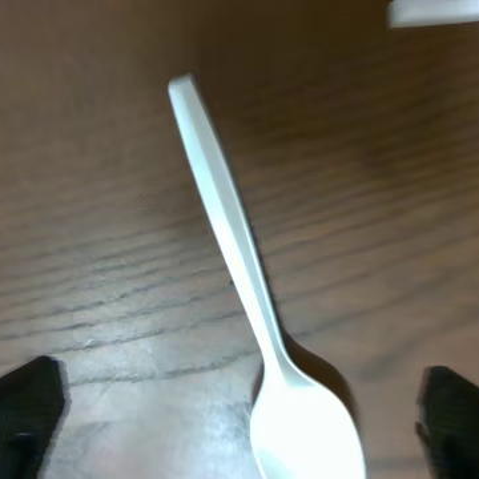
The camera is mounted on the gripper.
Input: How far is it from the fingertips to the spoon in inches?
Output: 3.2 inches
